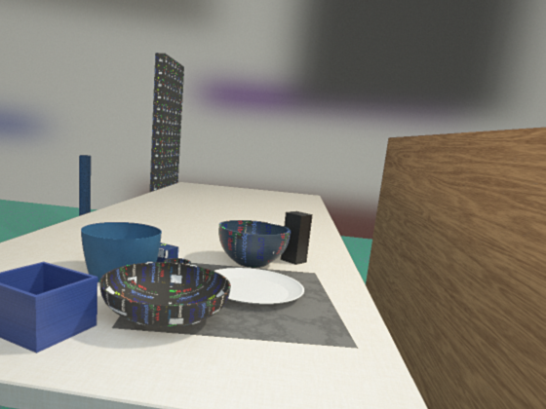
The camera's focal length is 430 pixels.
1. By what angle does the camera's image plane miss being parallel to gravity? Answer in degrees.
8°.
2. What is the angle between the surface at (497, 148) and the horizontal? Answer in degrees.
90°.
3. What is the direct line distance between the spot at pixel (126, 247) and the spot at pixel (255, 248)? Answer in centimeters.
25.4 centimeters.
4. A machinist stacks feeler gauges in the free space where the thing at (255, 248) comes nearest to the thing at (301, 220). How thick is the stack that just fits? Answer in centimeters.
0.7 centimeters.
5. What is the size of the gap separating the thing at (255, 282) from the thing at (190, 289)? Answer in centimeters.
1.9 centimeters.
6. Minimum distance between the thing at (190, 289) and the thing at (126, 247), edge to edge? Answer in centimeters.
3.9 centimeters.
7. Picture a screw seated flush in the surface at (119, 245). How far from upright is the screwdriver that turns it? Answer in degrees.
86°.
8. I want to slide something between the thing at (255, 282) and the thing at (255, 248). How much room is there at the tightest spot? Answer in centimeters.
2.7 centimeters.
